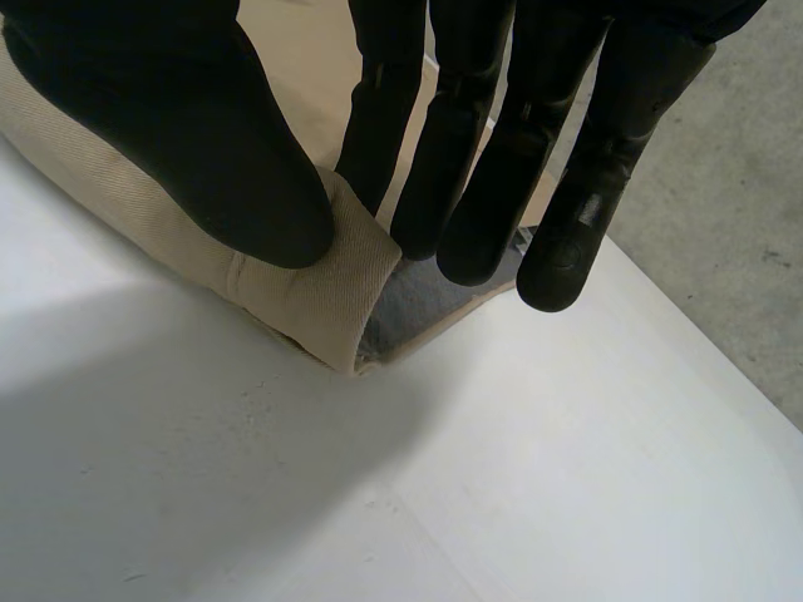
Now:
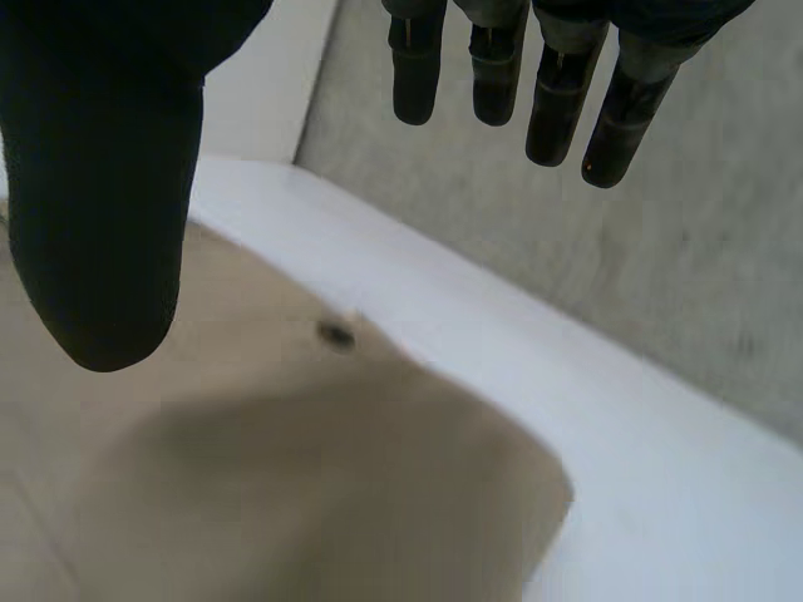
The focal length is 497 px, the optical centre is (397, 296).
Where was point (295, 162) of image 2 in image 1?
out of view
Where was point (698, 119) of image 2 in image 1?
out of view
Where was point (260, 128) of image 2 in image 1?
out of view
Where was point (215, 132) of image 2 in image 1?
out of view
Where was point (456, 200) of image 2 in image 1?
out of view
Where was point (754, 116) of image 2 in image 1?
out of view
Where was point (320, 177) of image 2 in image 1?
out of view
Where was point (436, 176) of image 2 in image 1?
out of view
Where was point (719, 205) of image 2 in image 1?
out of view
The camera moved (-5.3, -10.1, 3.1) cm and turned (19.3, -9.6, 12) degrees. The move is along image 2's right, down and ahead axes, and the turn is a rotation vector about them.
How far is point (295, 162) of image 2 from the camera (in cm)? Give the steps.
Match in image 1: out of view, so can't triangulate
Depth ≈ 95.7 cm
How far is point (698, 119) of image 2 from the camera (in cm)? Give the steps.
Match in image 1: out of view, so can't triangulate
Depth ≈ 55.1 cm
